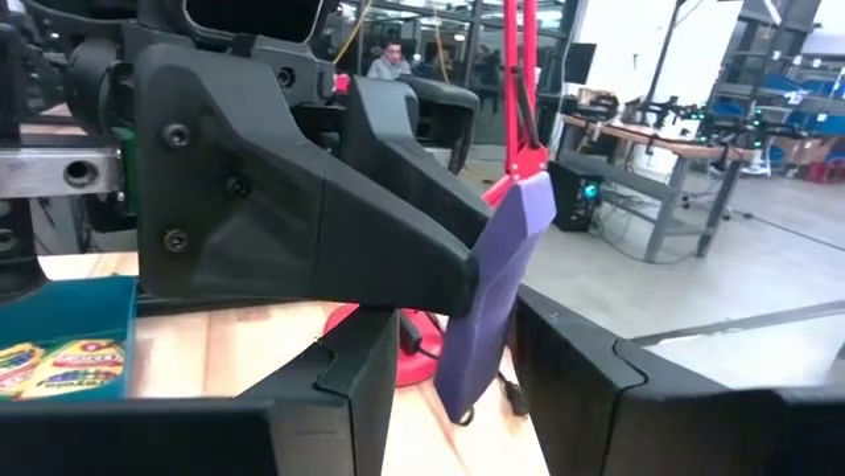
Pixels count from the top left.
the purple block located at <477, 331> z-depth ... 3 inches.
